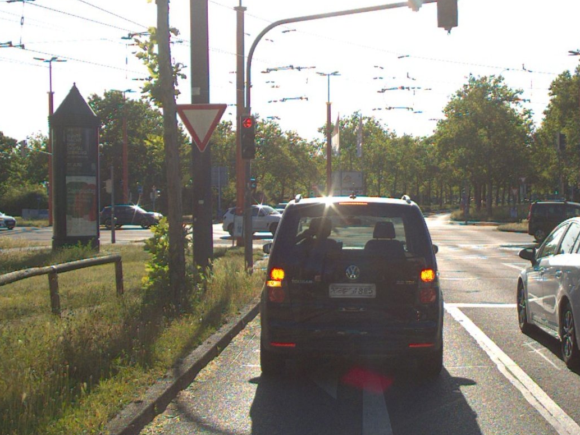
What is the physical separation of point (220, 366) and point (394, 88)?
22195 mm

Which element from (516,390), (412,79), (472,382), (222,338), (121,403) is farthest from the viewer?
(412,79)

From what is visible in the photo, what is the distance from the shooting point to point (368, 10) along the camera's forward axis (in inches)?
685

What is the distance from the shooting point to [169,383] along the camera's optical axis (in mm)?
7501

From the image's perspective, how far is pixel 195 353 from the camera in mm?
8955

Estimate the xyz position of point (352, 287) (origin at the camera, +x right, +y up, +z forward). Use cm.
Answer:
(55, -59, 804)

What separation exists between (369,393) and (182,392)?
1.53 m

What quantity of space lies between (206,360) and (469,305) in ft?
22.2

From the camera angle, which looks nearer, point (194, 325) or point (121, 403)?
point (121, 403)

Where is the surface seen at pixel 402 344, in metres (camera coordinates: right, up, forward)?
(1.00, -1.07, 7.99)

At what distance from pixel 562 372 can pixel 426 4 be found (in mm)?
10329

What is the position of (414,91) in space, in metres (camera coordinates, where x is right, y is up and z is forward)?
(5.00, 4.83, 36.14)

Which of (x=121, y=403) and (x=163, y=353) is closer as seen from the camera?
(x=121, y=403)

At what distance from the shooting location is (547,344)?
1029 cm

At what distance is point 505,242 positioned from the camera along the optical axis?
40.9 metres

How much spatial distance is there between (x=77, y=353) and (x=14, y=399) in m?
1.41

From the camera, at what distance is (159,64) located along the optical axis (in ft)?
40.6

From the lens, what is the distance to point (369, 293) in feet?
26.2

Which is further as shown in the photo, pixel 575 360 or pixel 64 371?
pixel 575 360

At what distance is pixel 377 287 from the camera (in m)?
8.04

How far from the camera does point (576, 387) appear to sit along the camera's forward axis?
783 cm

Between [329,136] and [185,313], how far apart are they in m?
68.2

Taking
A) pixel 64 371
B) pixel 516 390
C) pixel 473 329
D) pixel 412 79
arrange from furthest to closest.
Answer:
pixel 412 79 > pixel 473 329 > pixel 516 390 > pixel 64 371
